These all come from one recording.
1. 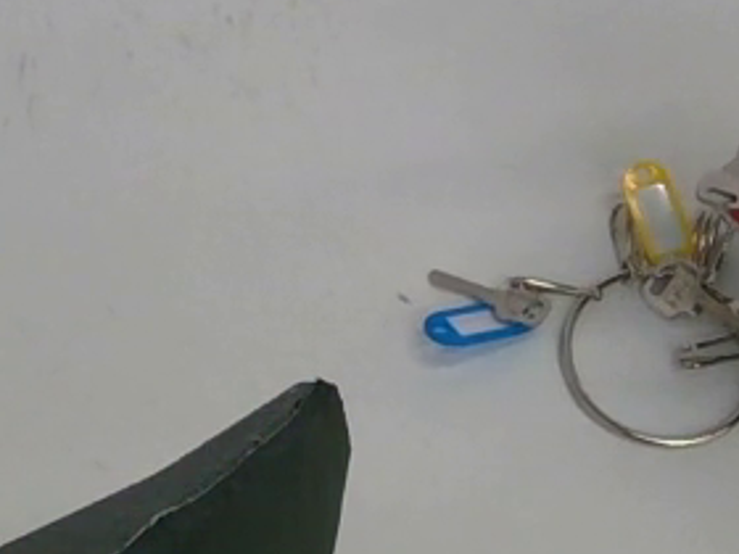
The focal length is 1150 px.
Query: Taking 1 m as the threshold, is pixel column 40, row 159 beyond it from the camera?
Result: no
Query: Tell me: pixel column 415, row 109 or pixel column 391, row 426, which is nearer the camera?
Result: pixel column 391, row 426
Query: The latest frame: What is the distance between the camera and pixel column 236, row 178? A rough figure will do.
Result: 0.52 m
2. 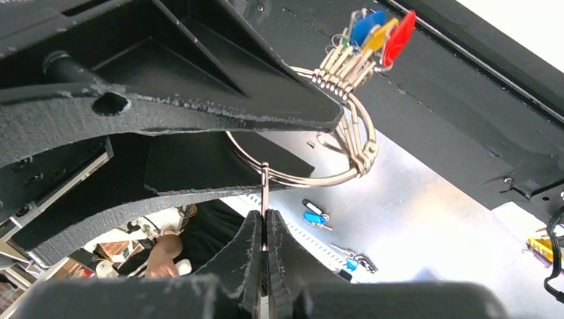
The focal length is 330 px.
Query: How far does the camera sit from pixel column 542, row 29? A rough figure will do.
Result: 0.28 m
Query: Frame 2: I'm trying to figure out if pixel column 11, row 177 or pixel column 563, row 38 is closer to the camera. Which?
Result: pixel column 11, row 177
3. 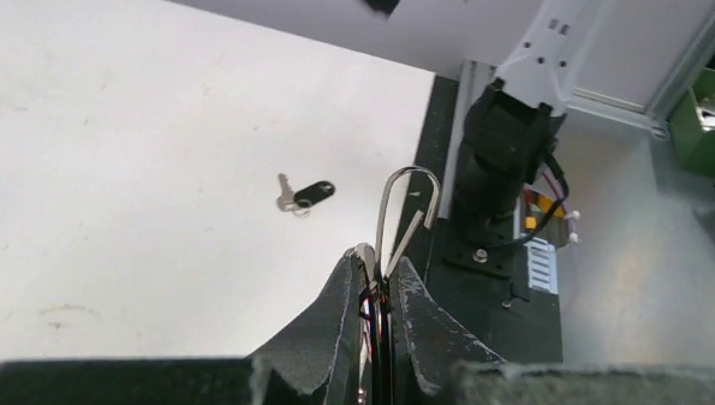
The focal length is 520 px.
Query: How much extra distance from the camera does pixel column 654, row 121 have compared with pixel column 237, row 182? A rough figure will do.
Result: 0.20 m
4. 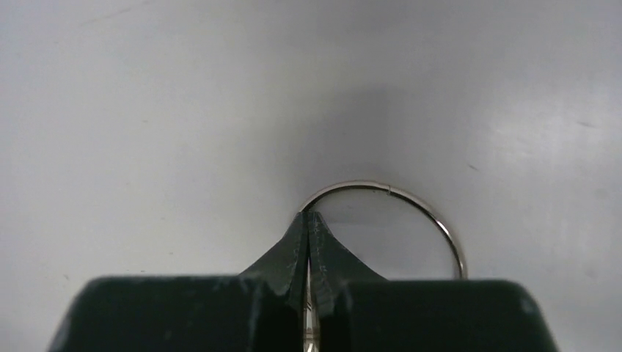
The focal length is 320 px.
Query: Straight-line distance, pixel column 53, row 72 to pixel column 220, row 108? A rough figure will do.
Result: 0.13 m
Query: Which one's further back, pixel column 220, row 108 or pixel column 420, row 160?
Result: pixel column 220, row 108
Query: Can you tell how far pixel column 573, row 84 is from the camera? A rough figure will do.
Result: 0.10 m
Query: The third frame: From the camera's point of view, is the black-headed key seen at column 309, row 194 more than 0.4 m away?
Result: yes
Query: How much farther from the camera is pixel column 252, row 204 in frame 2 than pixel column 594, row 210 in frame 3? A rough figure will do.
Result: 0.12 m
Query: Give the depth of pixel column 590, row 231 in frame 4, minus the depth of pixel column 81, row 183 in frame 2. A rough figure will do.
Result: -0.03 m
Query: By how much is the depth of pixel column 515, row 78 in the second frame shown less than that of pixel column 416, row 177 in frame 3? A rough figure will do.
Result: 0.27 m
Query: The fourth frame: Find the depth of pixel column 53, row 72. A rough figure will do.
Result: 0.20 m
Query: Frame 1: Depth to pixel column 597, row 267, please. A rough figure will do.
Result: 0.49 m
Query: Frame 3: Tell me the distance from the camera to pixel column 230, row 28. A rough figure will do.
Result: 0.74 m
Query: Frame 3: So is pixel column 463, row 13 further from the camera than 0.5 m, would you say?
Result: yes
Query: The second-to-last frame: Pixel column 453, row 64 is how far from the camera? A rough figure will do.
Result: 0.80 m
